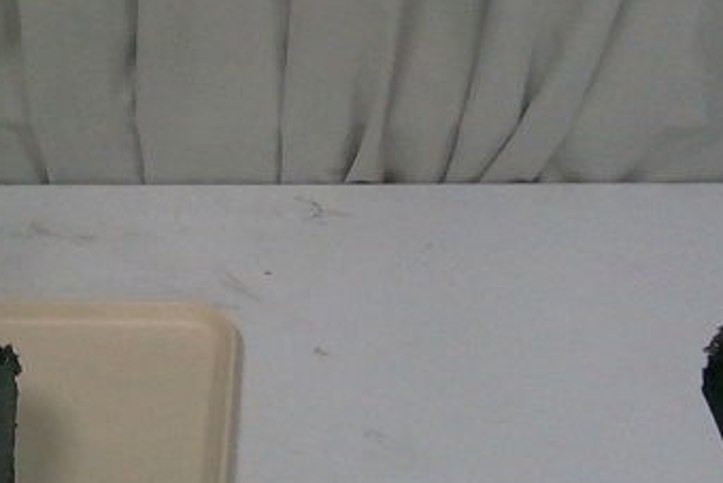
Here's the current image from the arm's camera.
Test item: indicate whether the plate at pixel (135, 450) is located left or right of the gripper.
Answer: left
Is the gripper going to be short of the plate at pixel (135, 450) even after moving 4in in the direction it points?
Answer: Yes
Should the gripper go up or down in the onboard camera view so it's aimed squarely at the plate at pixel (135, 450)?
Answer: down
